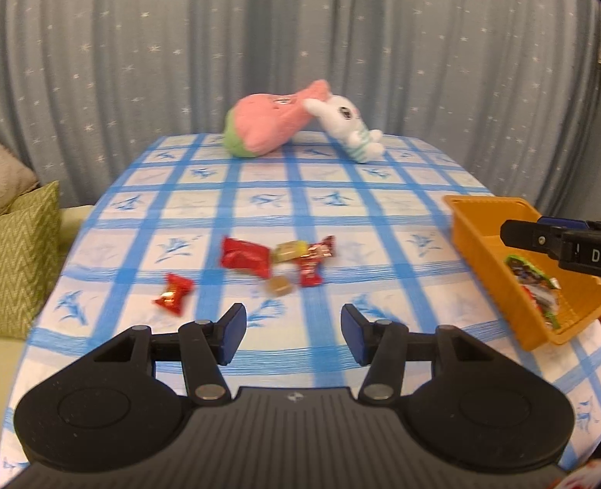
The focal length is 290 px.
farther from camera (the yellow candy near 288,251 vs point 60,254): point 60,254
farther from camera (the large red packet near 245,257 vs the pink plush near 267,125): the pink plush
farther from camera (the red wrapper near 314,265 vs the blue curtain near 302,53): the blue curtain
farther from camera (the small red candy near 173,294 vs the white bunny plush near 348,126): the white bunny plush
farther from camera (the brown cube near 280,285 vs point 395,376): the brown cube near 280,285
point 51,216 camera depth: 613 millimeters
